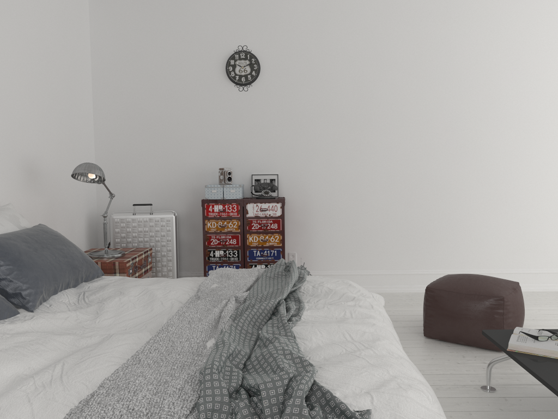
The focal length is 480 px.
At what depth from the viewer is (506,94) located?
14.9 ft

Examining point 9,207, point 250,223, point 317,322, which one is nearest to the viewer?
point 317,322

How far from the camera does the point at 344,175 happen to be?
4.62 metres

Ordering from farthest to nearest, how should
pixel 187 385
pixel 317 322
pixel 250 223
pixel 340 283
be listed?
pixel 250 223
pixel 340 283
pixel 317 322
pixel 187 385

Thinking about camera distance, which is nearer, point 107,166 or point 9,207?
point 9,207

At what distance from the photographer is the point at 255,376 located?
140 centimetres

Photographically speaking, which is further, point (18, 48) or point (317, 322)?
point (18, 48)

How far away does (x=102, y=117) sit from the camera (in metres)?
4.62

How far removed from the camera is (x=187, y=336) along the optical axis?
174 centimetres

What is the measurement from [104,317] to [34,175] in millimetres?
1867

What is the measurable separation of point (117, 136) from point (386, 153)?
2578 millimetres

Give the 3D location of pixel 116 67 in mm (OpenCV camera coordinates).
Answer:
(-1544, -1347, 4586)

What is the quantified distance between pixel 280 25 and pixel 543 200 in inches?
118

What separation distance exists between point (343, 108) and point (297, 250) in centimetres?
142

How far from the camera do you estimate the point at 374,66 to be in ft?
14.9

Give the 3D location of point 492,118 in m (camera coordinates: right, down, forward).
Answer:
(2.01, -0.86, 4.55)

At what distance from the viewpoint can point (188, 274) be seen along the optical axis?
4.71 metres

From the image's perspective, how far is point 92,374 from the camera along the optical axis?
4.83 feet

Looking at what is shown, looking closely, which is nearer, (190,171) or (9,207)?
(9,207)

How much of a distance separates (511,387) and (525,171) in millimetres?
2630

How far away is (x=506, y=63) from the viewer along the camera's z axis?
14.8 feet

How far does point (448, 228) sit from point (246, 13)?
2798 millimetres

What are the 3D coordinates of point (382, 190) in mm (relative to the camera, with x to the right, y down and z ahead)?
(993, -180, 4621)
